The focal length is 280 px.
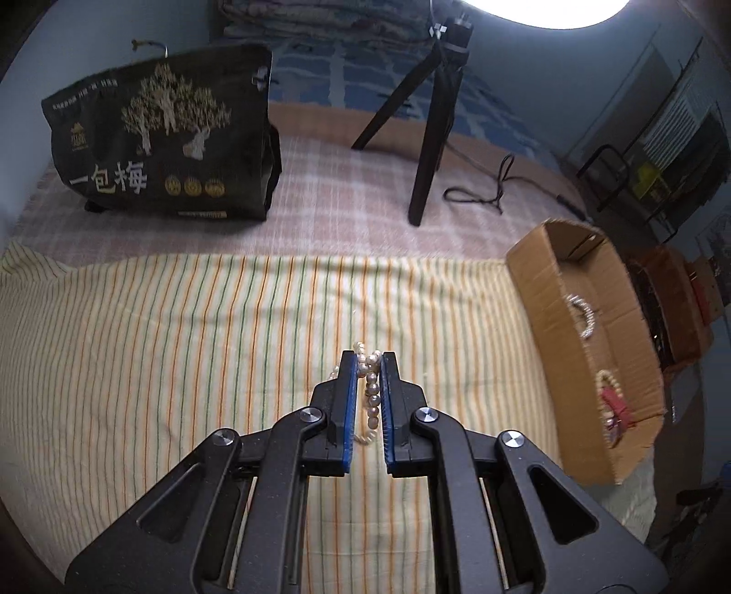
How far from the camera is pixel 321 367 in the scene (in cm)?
18.1

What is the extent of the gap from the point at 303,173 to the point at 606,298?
0.404 meters

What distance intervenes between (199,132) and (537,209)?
423mm

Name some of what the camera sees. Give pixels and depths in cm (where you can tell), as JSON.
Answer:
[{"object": "black printed bag", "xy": [160, 137], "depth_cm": 14.2}, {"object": "striped sheet", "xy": [183, 343], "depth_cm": 16.2}, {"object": "pearl strand", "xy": [371, 389]}, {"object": "tripod", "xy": [429, 137], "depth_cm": 22.5}]

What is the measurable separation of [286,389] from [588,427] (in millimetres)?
239

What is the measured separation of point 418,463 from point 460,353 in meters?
0.160

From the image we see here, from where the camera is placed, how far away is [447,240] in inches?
10.61

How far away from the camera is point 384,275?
223mm

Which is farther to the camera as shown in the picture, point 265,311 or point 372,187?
point 372,187

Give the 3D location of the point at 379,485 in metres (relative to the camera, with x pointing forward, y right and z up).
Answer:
(0.151, 0.009, -0.128)

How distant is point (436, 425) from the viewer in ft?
0.232

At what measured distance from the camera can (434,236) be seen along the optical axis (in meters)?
0.268

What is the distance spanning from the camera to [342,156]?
0.295 metres

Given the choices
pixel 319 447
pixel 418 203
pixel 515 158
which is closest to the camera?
pixel 319 447

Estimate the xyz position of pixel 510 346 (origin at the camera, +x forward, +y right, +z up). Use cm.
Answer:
(22.4, 12.9, -5.2)

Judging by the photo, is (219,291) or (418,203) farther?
(418,203)

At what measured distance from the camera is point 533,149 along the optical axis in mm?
535

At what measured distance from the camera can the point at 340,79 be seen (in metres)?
0.454
